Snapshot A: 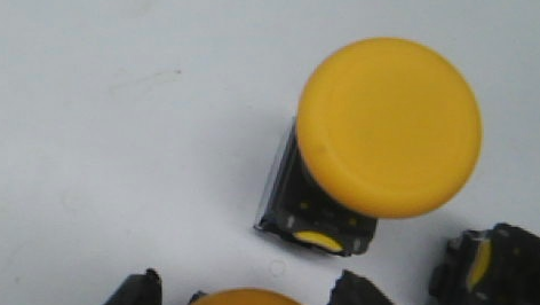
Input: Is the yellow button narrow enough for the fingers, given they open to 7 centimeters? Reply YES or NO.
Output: YES.
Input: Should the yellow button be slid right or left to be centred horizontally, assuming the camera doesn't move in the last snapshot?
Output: Left.
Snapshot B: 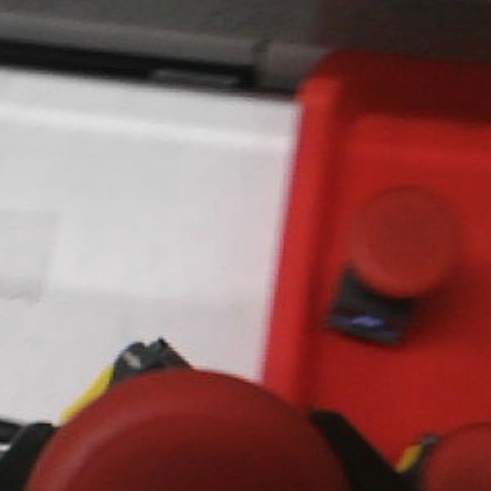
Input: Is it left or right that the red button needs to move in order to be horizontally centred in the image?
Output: Left.
